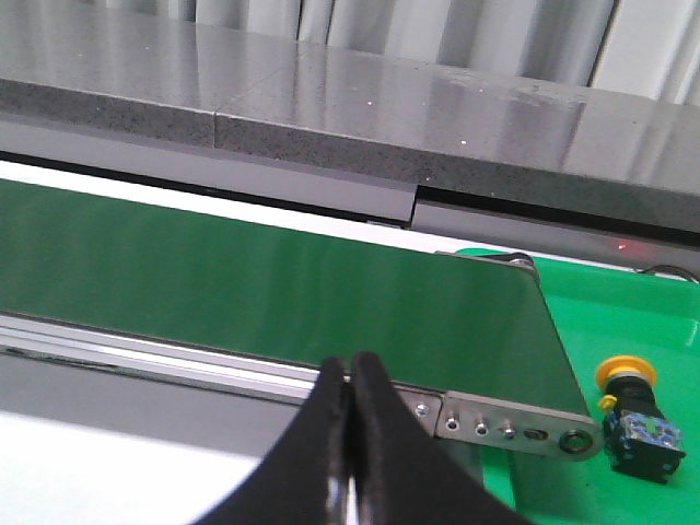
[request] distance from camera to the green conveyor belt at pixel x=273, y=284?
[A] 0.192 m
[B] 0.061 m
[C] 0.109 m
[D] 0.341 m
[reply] D
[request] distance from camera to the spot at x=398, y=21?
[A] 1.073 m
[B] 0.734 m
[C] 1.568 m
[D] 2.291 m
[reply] A
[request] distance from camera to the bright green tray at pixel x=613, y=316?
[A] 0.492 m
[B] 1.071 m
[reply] A
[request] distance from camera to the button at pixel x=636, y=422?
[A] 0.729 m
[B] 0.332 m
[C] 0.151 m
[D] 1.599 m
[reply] B
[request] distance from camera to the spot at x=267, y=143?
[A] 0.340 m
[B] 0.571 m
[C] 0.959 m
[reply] B
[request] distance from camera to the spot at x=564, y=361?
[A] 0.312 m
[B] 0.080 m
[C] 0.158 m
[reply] A
